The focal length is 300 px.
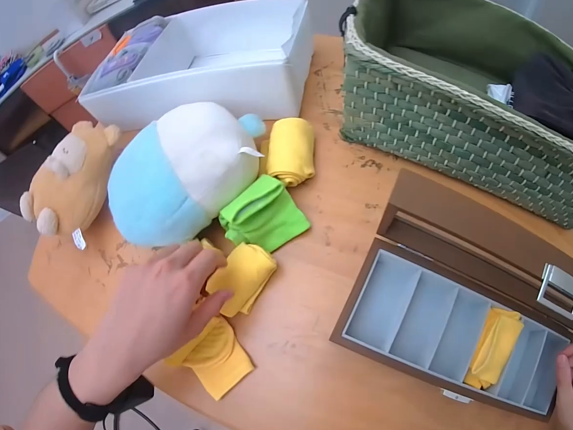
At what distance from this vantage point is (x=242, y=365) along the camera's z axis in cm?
31.4

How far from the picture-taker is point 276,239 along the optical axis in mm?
360

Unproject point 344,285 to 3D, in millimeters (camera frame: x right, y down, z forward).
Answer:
(70, 84, 346)

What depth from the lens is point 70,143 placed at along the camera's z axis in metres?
0.398

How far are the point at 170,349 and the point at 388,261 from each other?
0.235 m

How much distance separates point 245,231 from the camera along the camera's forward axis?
341mm

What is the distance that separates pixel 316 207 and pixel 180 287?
20.9 cm

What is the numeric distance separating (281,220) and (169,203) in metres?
0.133

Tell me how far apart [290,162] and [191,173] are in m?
0.122

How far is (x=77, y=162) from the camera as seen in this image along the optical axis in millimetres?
385

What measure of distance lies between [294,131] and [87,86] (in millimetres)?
387

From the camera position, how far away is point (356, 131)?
382mm

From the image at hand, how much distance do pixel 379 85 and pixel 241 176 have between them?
0.184 metres

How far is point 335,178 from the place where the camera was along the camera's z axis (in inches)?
15.55

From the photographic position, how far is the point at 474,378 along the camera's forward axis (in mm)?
247

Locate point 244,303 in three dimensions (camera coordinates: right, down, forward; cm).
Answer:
(-5.0, 10.1, 33.2)

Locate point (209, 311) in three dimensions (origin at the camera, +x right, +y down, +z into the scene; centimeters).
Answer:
(-7.6, 9.2, 27.2)

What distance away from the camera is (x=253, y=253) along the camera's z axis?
330mm
